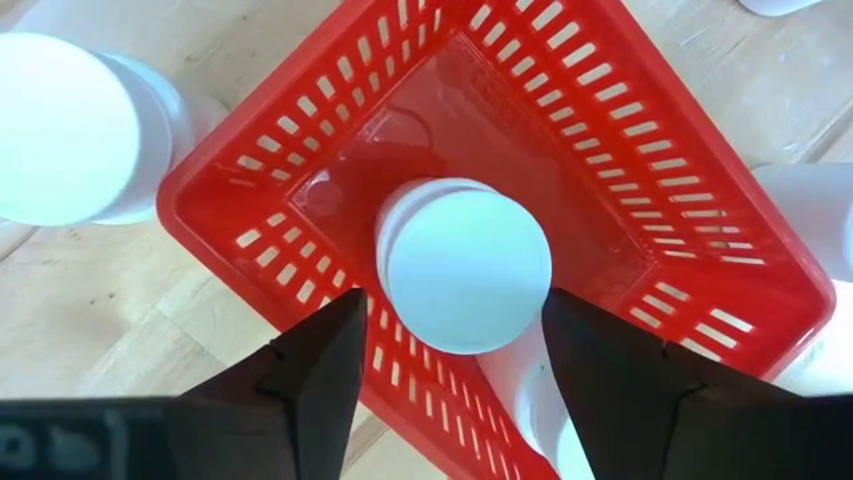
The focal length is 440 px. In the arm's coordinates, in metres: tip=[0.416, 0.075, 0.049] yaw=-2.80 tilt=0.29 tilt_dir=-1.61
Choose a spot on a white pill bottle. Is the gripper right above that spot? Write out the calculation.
White pill bottle: pixel (464, 267)
Going straight down, the gripper lands at: (465, 313)
Offset right in the picture ≈ -0.003 m
Offset up in the picture ≈ 0.014 m
Picture right, in the arm's axes = (cos(yaw), sin(yaw)) = (cos(-2.80), sin(-2.80)) = (-0.942, -0.335)
Picture up, in the arm's axes = (-sin(yaw), cos(yaw)) = (0.335, -0.942)
Move = offset right * picture right + offset up * picture up = -0.003 * (-0.942, -0.335) + 0.014 * (0.335, -0.942) = (0.008, -0.012) m
Target = tip + move = (0.416, 0.075) + (0.008, -0.012) = (0.424, 0.063) m
Distance to move = sqrt(0.008^2 + (-0.012)^2) = 0.014 m
Lined up (within 0.02 m)? 0.014 < 0.02, so yes
